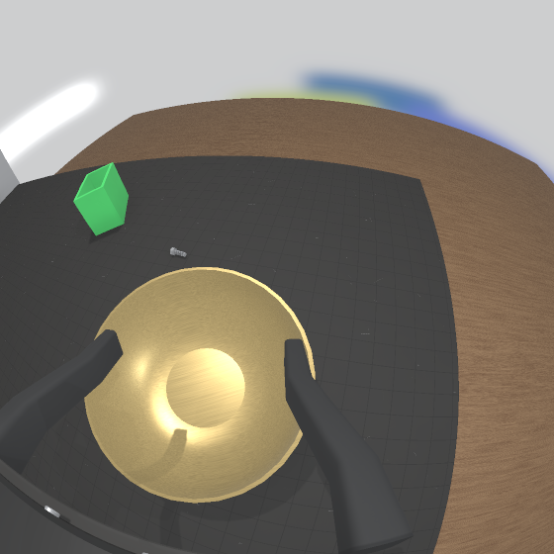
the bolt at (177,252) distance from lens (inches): 12
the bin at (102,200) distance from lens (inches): 12
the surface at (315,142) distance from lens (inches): 94
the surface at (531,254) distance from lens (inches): 55
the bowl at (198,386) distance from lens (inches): 8
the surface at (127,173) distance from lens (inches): 19
